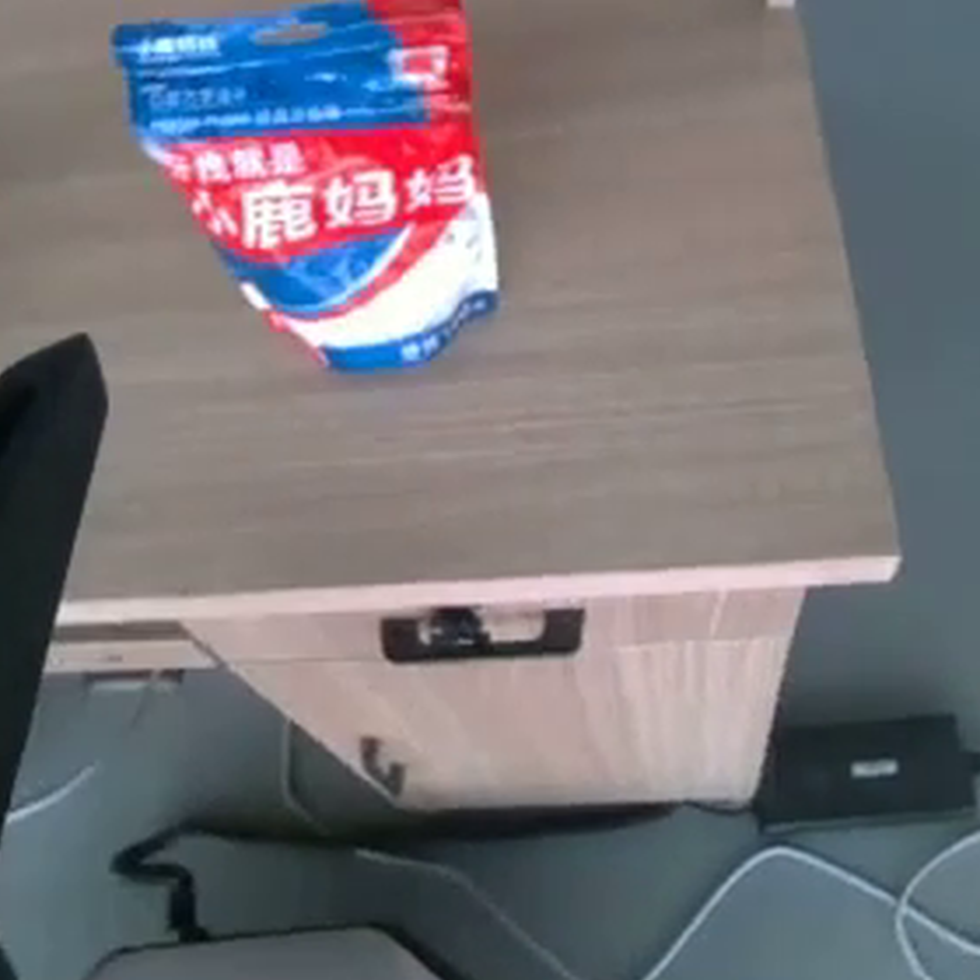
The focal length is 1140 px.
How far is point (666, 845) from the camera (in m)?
1.12
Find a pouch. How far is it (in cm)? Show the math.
Location: (330, 180)
Endpoints: (189, 206), (484, 168)
Apparent size = sqrt((484 - 189)^2 + (206 - 168)^2) = 297 px
Physical size: about 13.0 cm
Depth = focal length * physical size / apparent size = 1140 * 13.0 / 297 = 49.9 cm
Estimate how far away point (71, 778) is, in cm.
123.5
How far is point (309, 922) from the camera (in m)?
1.12
